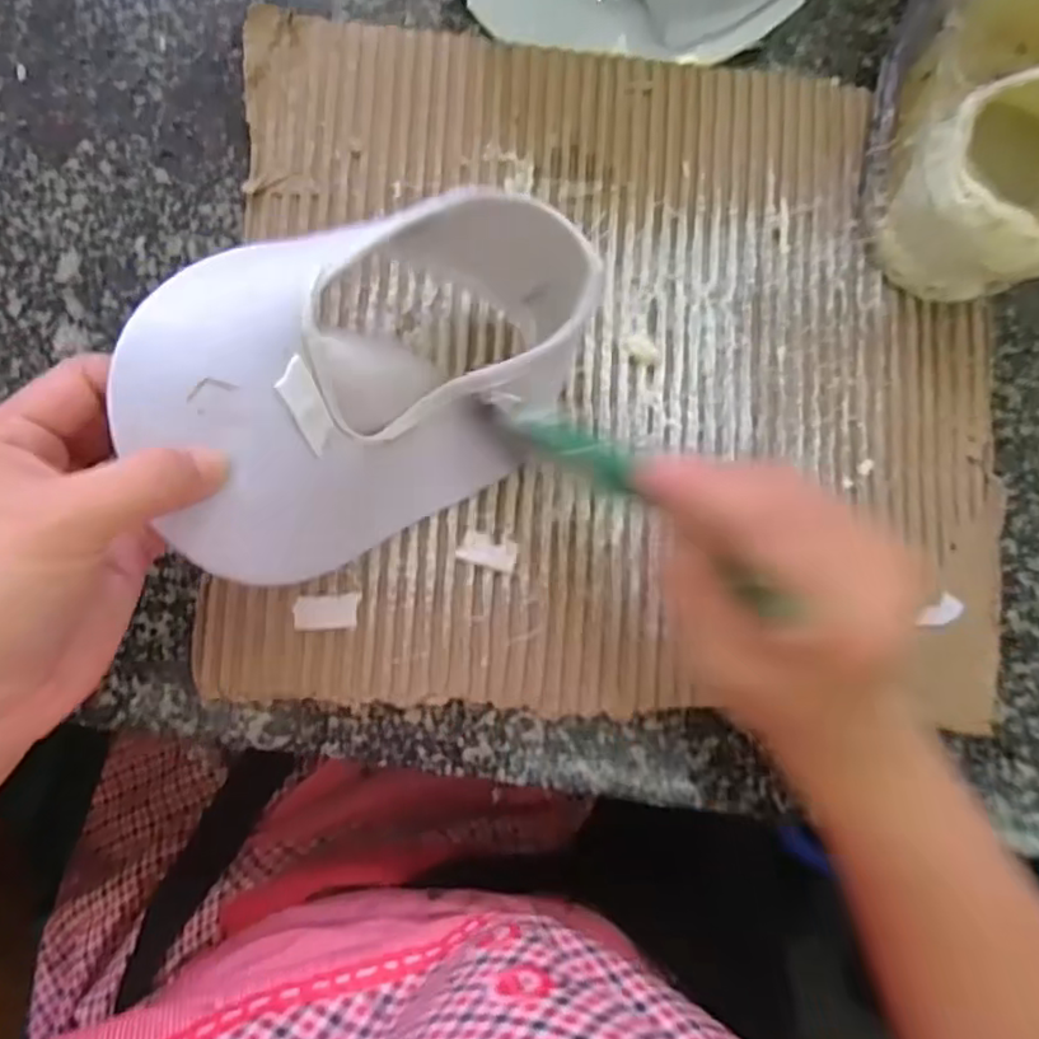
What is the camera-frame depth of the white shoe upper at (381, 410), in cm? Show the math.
Edges: (118, 455), (564, 217)
True size across the view ≈ 17.4 cm
Apparent size = √((564 − 118)² + (455 − 217)²) = 506 px
Focal length ≈ 770 px
Depth = focal length × true size / apparent size = 770 × 17.4 / 506 = 26.5 cm
